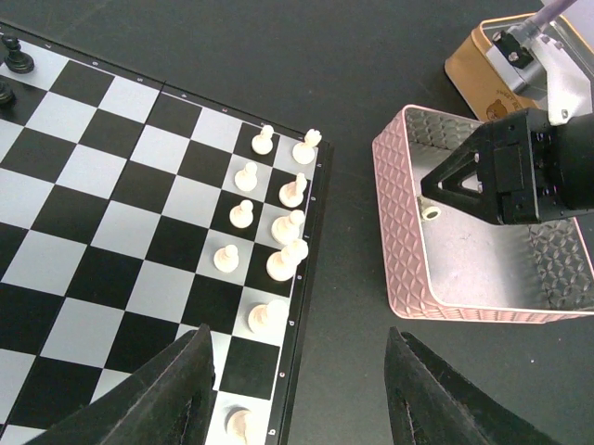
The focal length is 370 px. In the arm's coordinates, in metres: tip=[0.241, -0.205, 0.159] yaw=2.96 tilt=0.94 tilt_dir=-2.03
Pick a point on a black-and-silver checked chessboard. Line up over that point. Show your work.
Black-and-silver checked chessboard: at (121, 162)
Where the gripper would land: (220, 374)
Offset right in the picture: about -0.078 m
Offset up in the picture: about 0.127 m
Picture right, in the arm's axes = (cos(yaw), sin(yaw)) = (cos(2.96), sin(2.96)) = (-0.984, 0.181)
Picture up, in the arm's axes = (-sin(yaw), cos(yaw)) = (-0.181, -0.984)
Move = offset right * picture right + offset up * picture up = -0.078 * (-0.984, 0.181) + 0.127 * (-0.181, -0.984) = (0.054, -0.139) m
Goal = tip + move = (0.241, -0.205) + (0.054, -0.139) = (0.295, -0.344) m
Distance to move = sqrt(0.054^2 + (-0.139)^2) = 0.149 m
Lined up before moving (within 0.02 m)? 0.149 >= 0.02, so no
